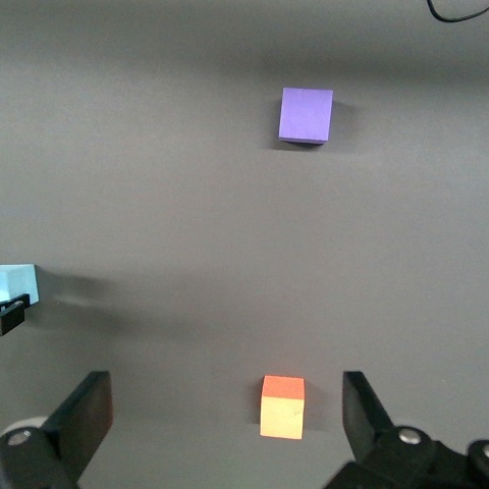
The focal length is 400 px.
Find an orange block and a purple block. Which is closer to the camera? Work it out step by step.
Orange block: at (282, 405), depth ≈ 55.6 cm
Purple block: at (306, 114), depth ≈ 48.5 cm
Comparison: 48.5 < 55.6
Closer: purple block
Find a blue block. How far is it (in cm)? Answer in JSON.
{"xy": [6, 283], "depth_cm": 56.8}
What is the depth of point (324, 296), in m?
0.58
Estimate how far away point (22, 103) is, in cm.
58.5
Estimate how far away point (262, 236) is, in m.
0.58
